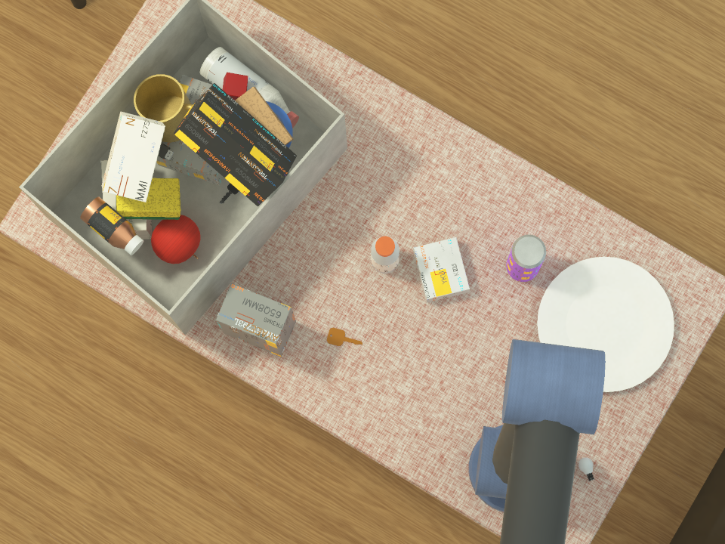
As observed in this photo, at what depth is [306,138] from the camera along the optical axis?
297.3cm

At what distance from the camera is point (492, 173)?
116.63 inches

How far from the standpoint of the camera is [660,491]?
11.507 feet

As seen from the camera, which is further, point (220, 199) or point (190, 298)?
point (220, 199)

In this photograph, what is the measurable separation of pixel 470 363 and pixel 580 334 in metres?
0.181

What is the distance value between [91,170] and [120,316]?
2.165 feet

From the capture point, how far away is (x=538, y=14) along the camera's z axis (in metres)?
3.670

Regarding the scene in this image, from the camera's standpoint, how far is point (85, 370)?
3560 mm

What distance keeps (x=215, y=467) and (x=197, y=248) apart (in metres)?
0.745

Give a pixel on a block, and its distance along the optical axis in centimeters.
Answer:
(235, 85), 282.4 centimeters

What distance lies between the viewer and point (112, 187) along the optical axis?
107.06 inches

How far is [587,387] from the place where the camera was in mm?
2210

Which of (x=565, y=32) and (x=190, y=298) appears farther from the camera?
(x=565, y=32)

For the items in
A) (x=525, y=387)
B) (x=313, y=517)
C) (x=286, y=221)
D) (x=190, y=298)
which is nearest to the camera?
(x=525, y=387)

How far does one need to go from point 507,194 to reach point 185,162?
51.9 cm

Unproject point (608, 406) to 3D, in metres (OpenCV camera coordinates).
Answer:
(0.389, 0.213, 2.896)

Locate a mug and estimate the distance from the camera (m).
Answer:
[162, 103], 2.906 m

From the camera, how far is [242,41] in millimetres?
2825

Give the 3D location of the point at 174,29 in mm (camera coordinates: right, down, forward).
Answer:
(-290, -374, 2828)
